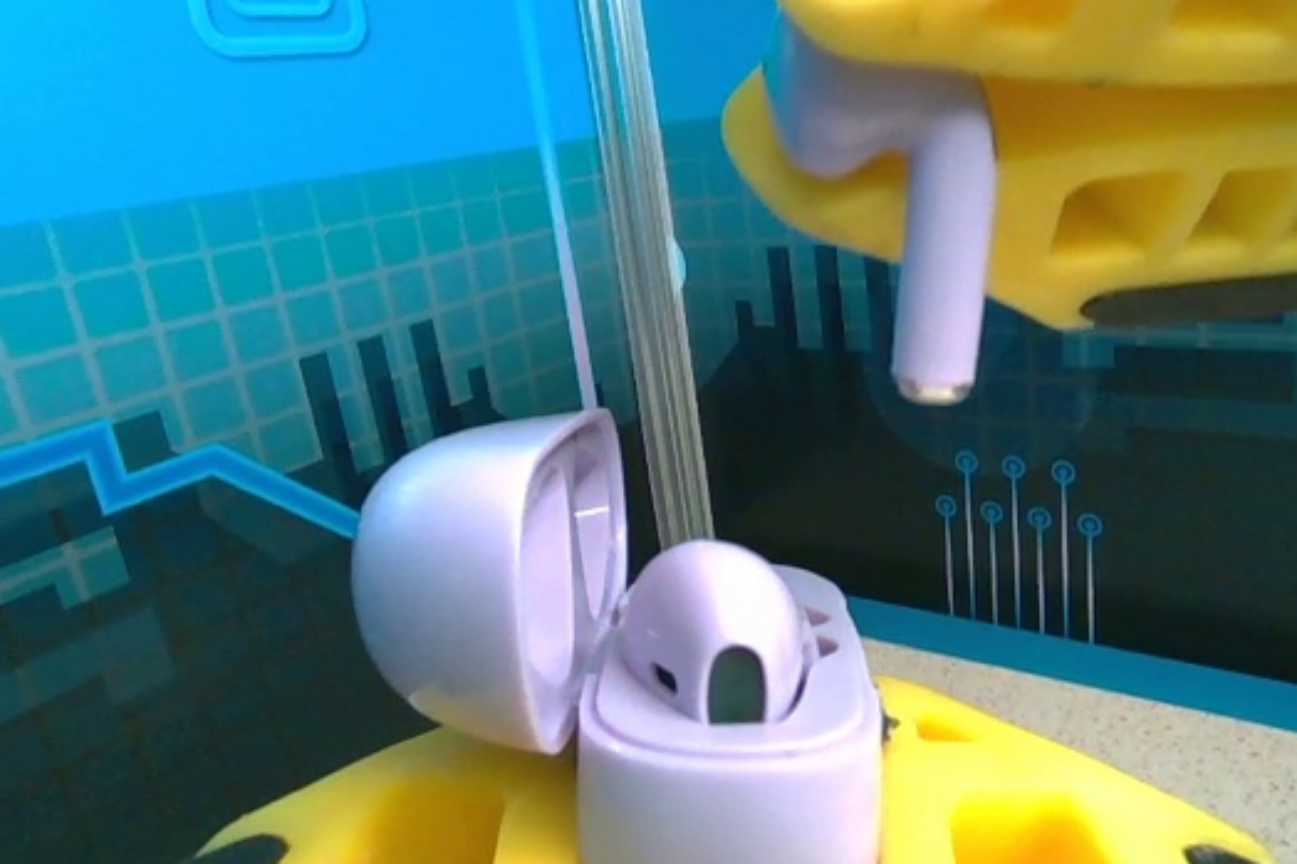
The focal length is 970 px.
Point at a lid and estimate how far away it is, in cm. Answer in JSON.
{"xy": [488, 545], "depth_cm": 5.8}
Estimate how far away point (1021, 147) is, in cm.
6.9
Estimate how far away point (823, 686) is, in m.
0.063
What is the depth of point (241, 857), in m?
0.060
